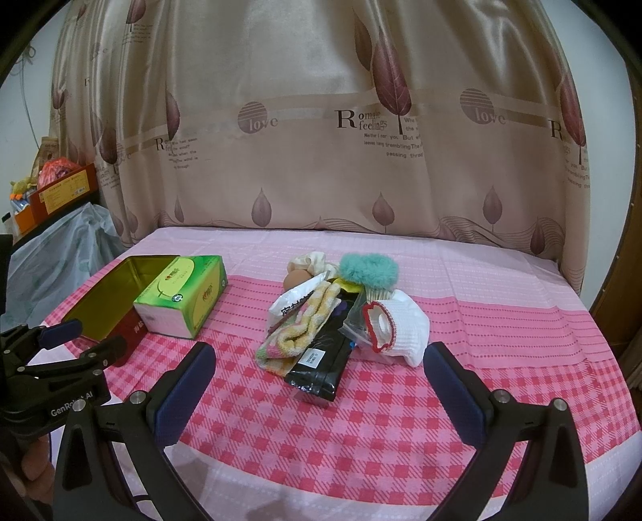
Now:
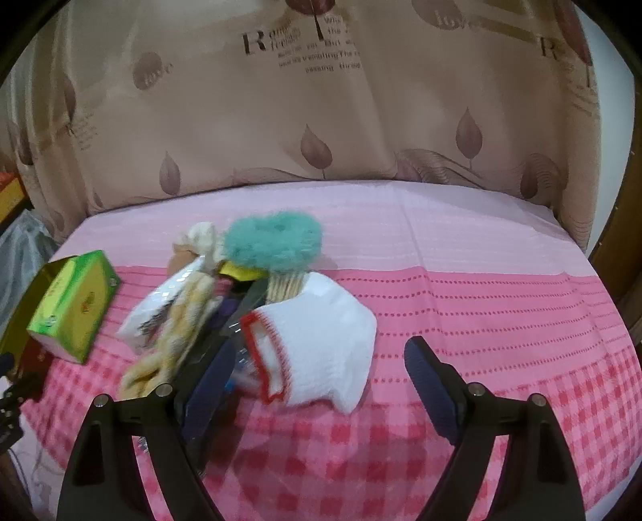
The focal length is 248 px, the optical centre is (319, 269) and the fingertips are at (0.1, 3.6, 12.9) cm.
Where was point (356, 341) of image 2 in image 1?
[422, 326]
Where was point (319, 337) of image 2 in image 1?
[406, 318]
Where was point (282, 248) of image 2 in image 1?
[380, 274]
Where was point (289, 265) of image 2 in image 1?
[382, 285]
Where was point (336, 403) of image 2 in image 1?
[410, 359]
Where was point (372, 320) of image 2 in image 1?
[427, 319]
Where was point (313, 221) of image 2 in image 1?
[393, 262]
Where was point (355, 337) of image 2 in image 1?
[421, 324]
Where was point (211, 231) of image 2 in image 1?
[324, 259]
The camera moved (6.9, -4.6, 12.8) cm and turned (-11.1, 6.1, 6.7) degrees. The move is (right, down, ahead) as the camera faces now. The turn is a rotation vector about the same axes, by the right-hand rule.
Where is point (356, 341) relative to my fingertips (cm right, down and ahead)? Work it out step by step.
In image 1: (422, 326)
Lens distortion: small
Without the rotation = (422, 326) rotated by (11.1, -6.1, -6.7) degrees = (393, 266)
Parallax in y = 266 - 341 = -75 px
Pixels from centre = 266 - 269 = -3 px
Depth = (focal length * move down - pixels from centre * move ahead) / parallax = (248 * (-4.6) - (-3) * 12.8) / (-75) = (-1140.8 - (-38.4)) / (-75) = -1102.4 / (-75) = 14.7 cm
Right of the camera = (x - centre x) * depth / focal length = (356 - 319) * 14.7 / 248 = 2.2 cm
Down from the camera = (y - centre y) * depth / focal length = (341 - 269) * 14.7 / 248 = 4.3 cm
From the fingertips = (right, down, depth) - fingertips = (2.2, 4.3, 14.7) - (0.1, 3.6, 12.9) = (2.1, 0.7, 1.8) cm
Would closing now pinch that exact spot? no
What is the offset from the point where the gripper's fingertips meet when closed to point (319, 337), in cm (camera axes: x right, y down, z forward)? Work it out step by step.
In image 1: (406, 318)
Lens distortion: small
Without the rotation = (406, 318) rotated by (11.1, -6.1, -6.7) degrees = (378, 260)
Parallax in y = 260 - 337 = -77 px
Pixels from centre = 260 - 269 = -9 px
Depth = (focal length * move down - pixels from centre * move ahead) / parallax = (248 * (-4.6) - (-9) * 12.8) / (-77) = (-1140.8 - (-115.2)) / (-77) = -1025.6 / (-77) = 13.3 cm
Right of the camera = (x - centre x) * depth / focal length = (319 - 319) * 13.3 / 248 = 0.0 cm
Down from the camera = (y - centre y) * depth / focal length = (337 - 269) * 13.3 / 248 = 3.6 cm
From the fingertips = (right, down, depth) - fingertips = (0.0, 3.6, 13.3) - (0.1, 3.6, 12.9) = (-0.1, 0.0, 0.4) cm
Would closing now pinch that exact spot? yes
